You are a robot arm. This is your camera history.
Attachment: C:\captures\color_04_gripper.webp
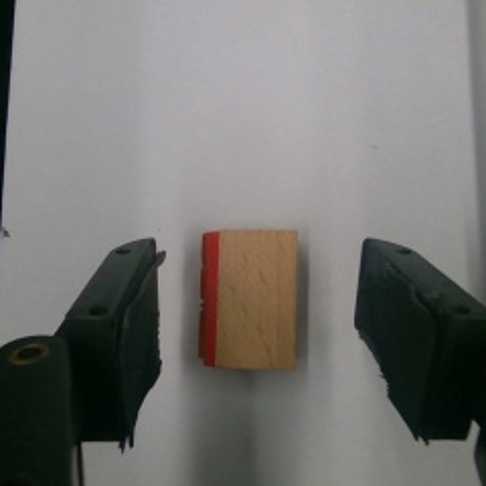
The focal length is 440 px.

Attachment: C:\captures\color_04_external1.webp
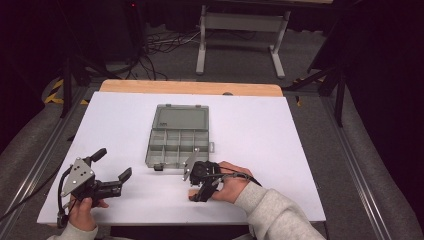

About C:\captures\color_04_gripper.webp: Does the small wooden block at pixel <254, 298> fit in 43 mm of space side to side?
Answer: Yes.
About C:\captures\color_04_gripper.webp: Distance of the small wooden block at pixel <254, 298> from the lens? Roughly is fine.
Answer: 113 mm.
